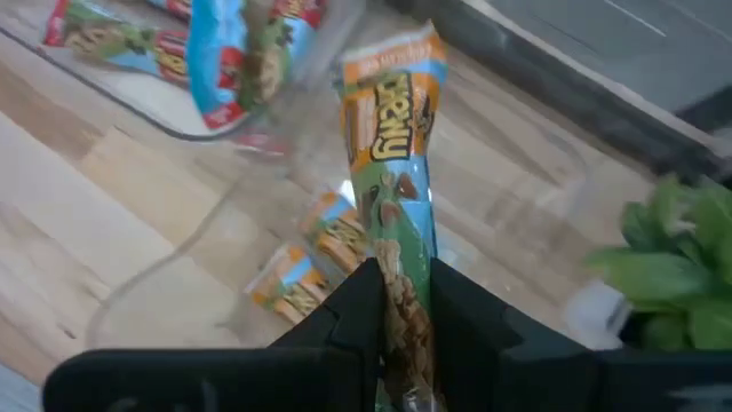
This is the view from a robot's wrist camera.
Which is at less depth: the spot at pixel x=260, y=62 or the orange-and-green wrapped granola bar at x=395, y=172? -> The orange-and-green wrapped granola bar at x=395, y=172
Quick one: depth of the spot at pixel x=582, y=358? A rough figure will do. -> 4 centimeters
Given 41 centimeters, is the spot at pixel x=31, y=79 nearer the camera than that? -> Yep
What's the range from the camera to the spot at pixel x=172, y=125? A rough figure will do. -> 26 centimeters
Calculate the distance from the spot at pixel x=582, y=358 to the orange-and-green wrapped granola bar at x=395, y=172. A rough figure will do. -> 6 centimeters
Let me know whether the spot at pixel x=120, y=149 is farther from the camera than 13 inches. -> Nope
